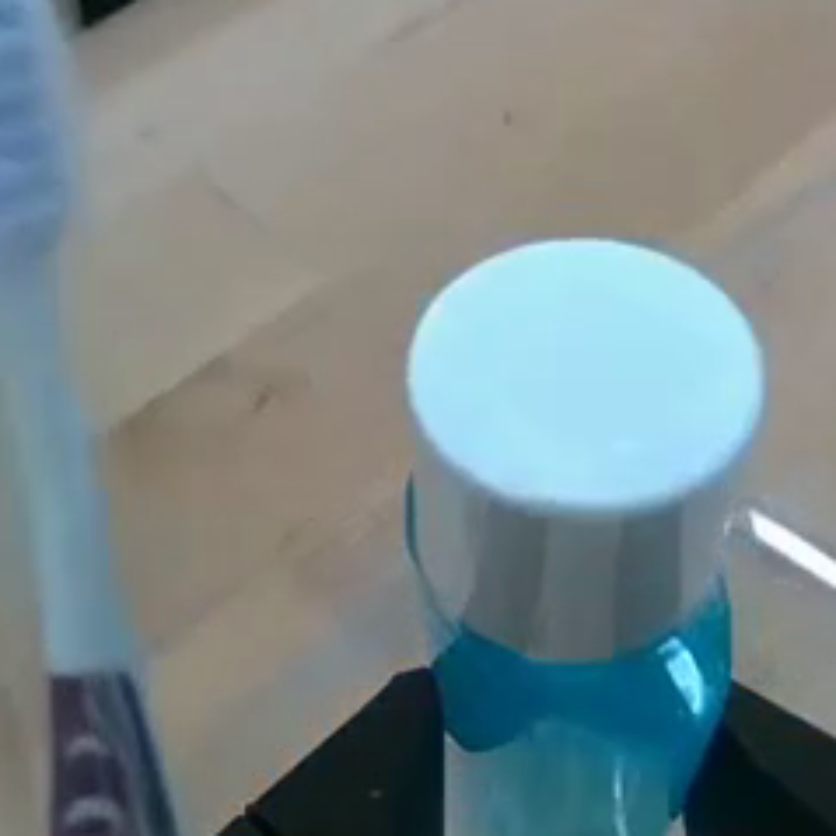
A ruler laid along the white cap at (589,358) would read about 1in.
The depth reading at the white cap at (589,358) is 3in.
